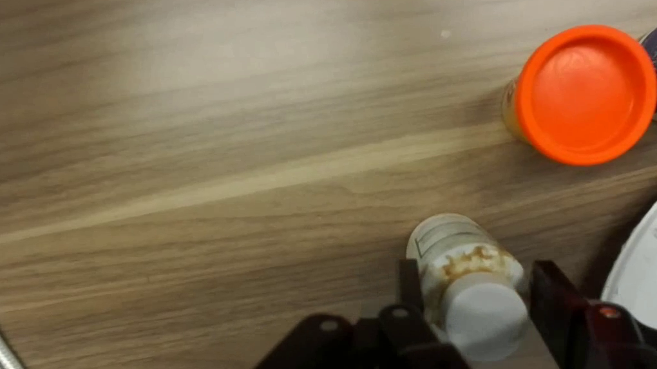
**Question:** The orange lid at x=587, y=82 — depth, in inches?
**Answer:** ~6.8 in.

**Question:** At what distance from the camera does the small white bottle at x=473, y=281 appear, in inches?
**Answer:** ~5.9 in.

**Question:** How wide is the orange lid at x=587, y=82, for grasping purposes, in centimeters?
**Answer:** ~5.2 cm.

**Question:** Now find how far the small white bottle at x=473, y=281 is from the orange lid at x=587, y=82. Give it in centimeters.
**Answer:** ~8.7 cm.

